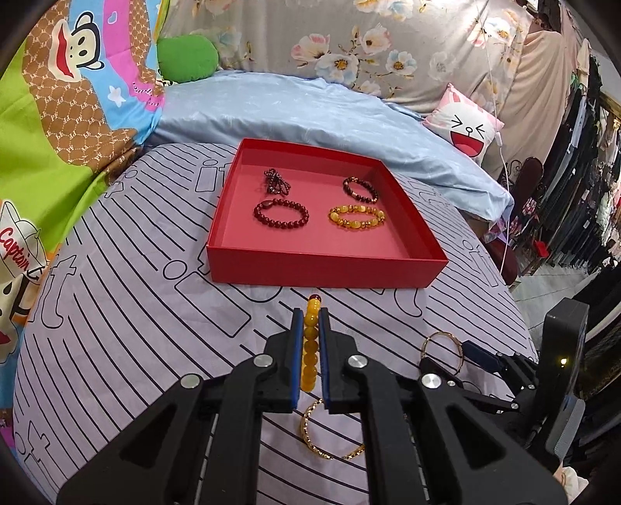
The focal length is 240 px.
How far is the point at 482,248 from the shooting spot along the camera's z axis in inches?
14.82

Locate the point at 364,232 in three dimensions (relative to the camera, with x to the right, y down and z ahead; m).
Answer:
(0.072, -0.027, 0.311)

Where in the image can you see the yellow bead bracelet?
(311,342)

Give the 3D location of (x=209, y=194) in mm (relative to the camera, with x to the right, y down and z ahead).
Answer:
(-139, -80, 300)

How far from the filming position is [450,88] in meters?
0.918

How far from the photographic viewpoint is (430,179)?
0.584 m

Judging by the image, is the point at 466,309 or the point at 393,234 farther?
the point at 393,234

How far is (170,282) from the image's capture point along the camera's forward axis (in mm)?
198

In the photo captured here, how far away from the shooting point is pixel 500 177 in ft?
3.613

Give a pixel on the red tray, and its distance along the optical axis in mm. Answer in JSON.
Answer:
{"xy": [326, 268], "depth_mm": 209}

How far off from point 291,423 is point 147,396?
4.44 inches

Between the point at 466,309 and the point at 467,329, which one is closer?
the point at 467,329

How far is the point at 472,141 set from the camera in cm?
89.6

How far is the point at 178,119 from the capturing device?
0.410 meters

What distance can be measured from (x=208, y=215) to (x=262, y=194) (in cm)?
8.3

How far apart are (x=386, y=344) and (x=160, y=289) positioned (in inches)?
8.62

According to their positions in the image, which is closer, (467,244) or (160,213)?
(160,213)

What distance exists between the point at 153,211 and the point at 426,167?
2.082ft

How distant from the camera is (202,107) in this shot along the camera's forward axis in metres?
0.468
